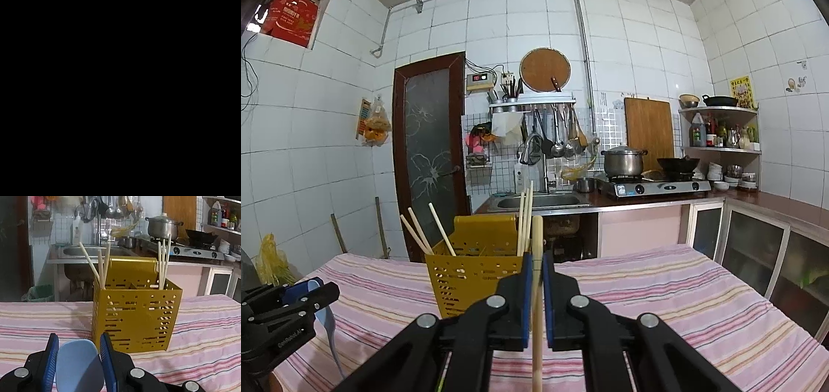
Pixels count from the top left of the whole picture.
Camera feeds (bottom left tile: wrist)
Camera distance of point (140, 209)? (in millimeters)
The camera is 1511mm from point (140, 209).

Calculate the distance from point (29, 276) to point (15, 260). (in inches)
Just about 7.8in.

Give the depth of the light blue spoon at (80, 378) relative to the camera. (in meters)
Estimated at 0.099m.

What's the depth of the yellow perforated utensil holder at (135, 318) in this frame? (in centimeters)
The camera is 31.5cm from the yellow perforated utensil holder at (135, 318).

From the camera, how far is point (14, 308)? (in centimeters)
Around 42.4cm.

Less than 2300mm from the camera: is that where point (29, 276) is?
Yes

